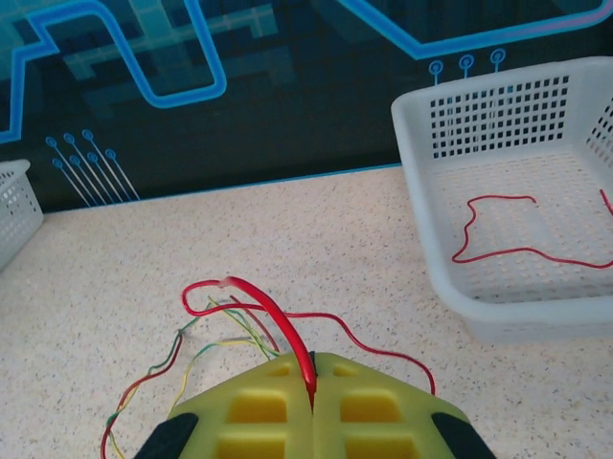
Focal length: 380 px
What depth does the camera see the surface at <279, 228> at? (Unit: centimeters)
51.2 cm, roughly.
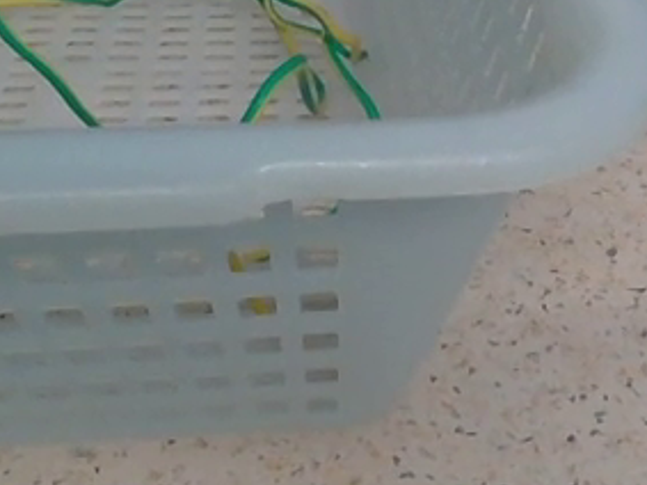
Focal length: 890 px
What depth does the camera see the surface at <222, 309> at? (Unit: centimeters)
15.2 cm, roughly.
